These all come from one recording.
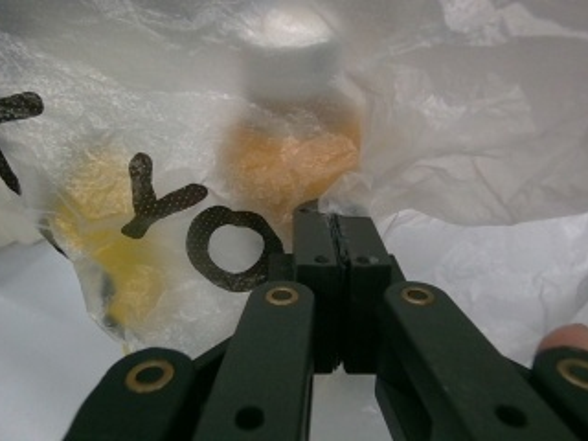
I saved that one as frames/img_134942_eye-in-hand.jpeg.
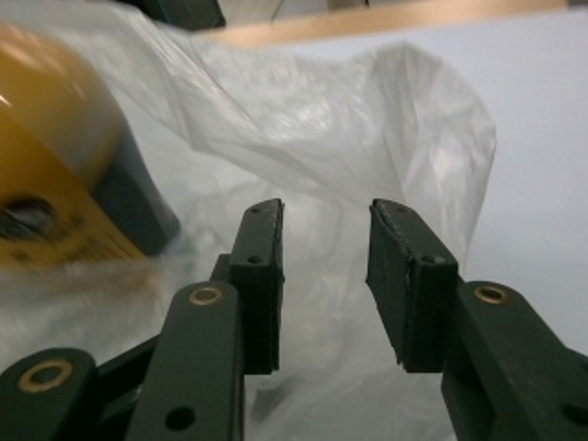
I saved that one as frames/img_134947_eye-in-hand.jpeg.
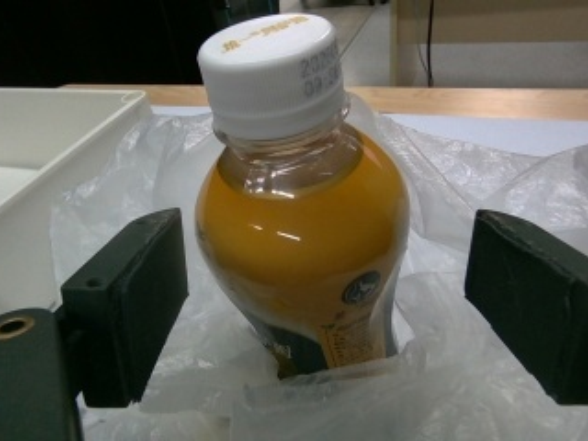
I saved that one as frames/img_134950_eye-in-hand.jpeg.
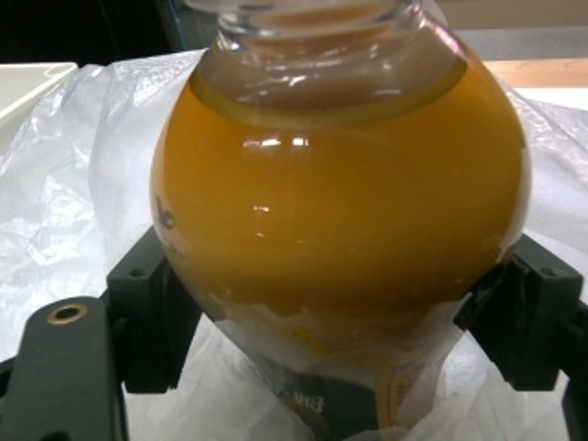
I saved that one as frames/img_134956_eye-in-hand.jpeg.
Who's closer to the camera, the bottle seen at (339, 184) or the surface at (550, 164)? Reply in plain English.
Of the surface at (550, 164) and the bottle seen at (339, 184), the one nearer the lens is the bottle seen at (339, 184).
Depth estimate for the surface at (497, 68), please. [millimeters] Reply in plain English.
From the lens, the surface at (497, 68) is about 372 mm away.
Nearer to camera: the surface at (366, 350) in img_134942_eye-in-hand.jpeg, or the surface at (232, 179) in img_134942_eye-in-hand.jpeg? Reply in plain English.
Out of the surface at (366, 350) in img_134942_eye-in-hand.jpeg and the surface at (232, 179) in img_134942_eye-in-hand.jpeg, closest to the camera is the surface at (366, 350) in img_134942_eye-in-hand.jpeg.
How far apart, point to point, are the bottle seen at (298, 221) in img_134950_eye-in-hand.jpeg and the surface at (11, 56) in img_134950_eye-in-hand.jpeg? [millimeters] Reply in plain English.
Measured point to point, the bottle seen at (298, 221) in img_134950_eye-in-hand.jpeg and the surface at (11, 56) in img_134950_eye-in-hand.jpeg are 1535 mm apart.
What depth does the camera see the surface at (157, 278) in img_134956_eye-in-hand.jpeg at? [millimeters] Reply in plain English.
The distance between the lens and the surface at (157, 278) in img_134956_eye-in-hand.jpeg is 73 mm.
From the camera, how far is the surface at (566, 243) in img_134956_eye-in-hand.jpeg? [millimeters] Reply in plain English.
The distance from the camera to the surface at (566, 243) in img_134956_eye-in-hand.jpeg is 190 mm.
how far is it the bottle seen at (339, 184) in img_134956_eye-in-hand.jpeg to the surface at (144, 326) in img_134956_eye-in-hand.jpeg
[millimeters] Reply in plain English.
The real-world distance between the bottle seen at (339, 184) in img_134956_eye-in-hand.jpeg and the surface at (144, 326) in img_134956_eye-in-hand.jpeg is approximately 44 mm.
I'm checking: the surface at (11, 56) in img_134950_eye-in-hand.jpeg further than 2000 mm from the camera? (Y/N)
N
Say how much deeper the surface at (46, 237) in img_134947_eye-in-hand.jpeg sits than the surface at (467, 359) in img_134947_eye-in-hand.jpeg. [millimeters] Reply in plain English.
Compared with the surface at (467, 359) in img_134947_eye-in-hand.jpeg, the surface at (46, 237) in img_134947_eye-in-hand.jpeg is farther from the lens by 26 mm.
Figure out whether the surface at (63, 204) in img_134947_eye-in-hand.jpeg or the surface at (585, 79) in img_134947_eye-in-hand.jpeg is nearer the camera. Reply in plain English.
Of the surface at (63, 204) in img_134947_eye-in-hand.jpeg and the surface at (585, 79) in img_134947_eye-in-hand.jpeg, the one nearer the lens is the surface at (63, 204) in img_134947_eye-in-hand.jpeg.
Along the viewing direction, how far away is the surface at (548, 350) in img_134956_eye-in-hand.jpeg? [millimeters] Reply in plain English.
The surface at (548, 350) in img_134956_eye-in-hand.jpeg sits 74 mm from the camera.
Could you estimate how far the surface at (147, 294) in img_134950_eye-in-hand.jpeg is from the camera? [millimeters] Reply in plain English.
The z-distance from the camera to the surface at (147, 294) in img_134950_eye-in-hand.jpeg is 76 mm.
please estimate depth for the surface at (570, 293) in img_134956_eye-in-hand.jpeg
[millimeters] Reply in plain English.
The camera is separated from the surface at (570, 293) in img_134956_eye-in-hand.jpeg by 70 mm.
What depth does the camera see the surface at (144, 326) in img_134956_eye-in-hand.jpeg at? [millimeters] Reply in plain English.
The distance from the camera to the surface at (144, 326) in img_134956_eye-in-hand.jpeg is 73 mm.
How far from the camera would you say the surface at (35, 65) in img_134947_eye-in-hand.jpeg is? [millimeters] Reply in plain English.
The surface at (35, 65) in img_134947_eye-in-hand.jpeg is at a depth of 84 mm.
